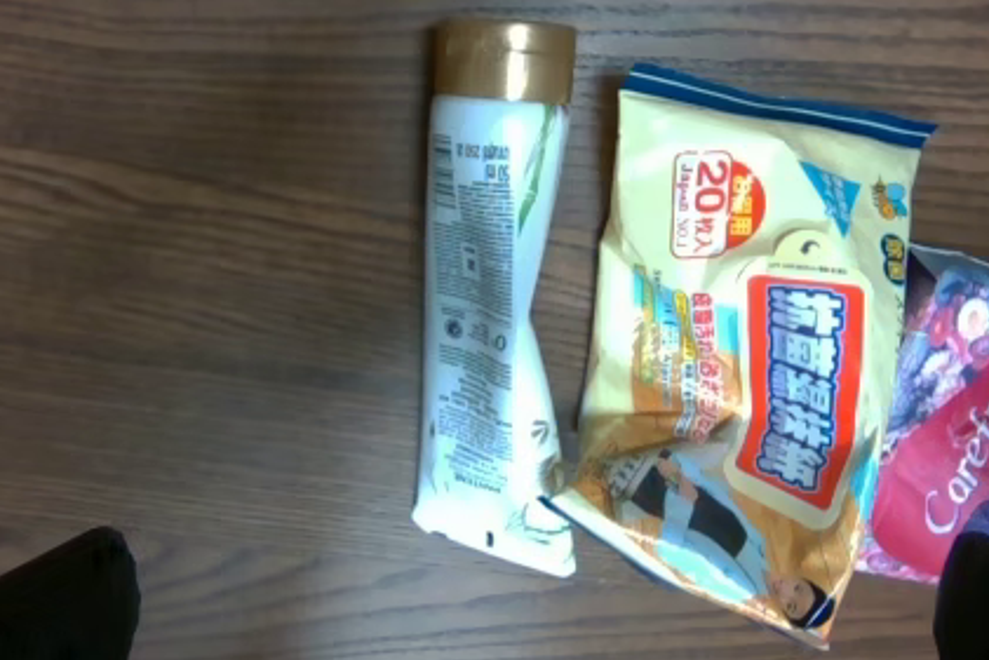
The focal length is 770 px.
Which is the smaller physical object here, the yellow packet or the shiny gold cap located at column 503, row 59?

the shiny gold cap

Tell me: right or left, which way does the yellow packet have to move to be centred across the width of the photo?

left

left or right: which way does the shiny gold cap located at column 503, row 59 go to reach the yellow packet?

right

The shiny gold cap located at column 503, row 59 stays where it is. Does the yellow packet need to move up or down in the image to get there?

up

